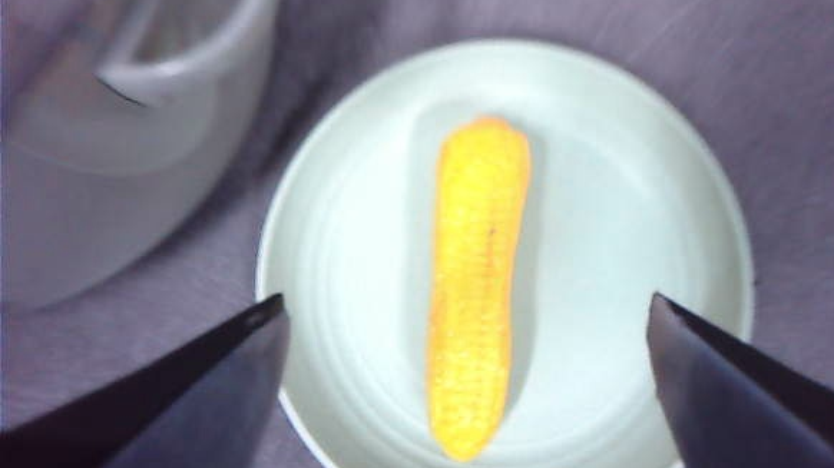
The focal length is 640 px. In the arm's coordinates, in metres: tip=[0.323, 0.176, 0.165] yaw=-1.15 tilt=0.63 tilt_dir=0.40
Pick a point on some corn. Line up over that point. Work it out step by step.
Corn: pixel (482, 176)
Spot straight below the gripper: (461, 330)
Error right in the picture ≈ 0.007 m
Error up in the picture ≈ 0.059 m
Picture right, in the arm's axes = (cos(yaw), sin(yaw)) = (cos(-1.15), sin(-1.15)) = (0.408, -0.913)
Picture up, in the arm's axes = (-sin(yaw), cos(yaw)) = (0.913, 0.408)
Move = error right * picture right + error up * picture up = 0.007 * (0.408, -0.913) + 0.059 * (0.913, 0.408) = (0.057, 0.018) m
Goal = tip + move = (0.323, 0.176) + (0.057, 0.018) = (0.380, 0.194) m
Distance to move = sqrt(0.057^2 + 0.018^2) = 0.060 m
Lined up before the move (within 0.02 m)? 0.060 >= 0.02, so no
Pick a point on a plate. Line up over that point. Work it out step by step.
Plate: pixel (632, 216)
Spot straight below the gripper: (461, 330)
Error right in the picture ≈ 0.076 m
Error up in the picture ≈ 0.052 m
Picture right, in the arm's axes = (cos(yaw), sin(yaw)) = (cos(-1.15), sin(-1.15)) = (0.408, -0.913)
Picture up, in the arm's axes = (-sin(yaw), cos(yaw)) = (0.913, 0.408)
Move = error right * picture right + error up * picture up = 0.076 * (0.408, -0.913) + 0.052 * (0.913, 0.408) = (0.078, -0.048) m
Goal = tip + move = (0.323, 0.176) + (0.078, -0.048) = (0.401, 0.128) m
Distance to move = sqrt(0.078^2 + (-0.048)^2) = 0.092 m
Lined up before the move (within 0.02 m)? 0.092 >= 0.02, so no
